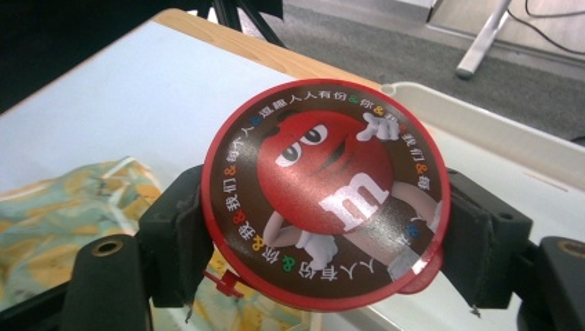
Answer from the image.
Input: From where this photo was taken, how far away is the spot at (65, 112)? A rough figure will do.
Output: ~37 centimetres
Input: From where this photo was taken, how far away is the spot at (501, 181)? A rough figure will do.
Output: ~27 centimetres
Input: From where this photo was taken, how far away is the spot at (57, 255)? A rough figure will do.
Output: ~22 centimetres
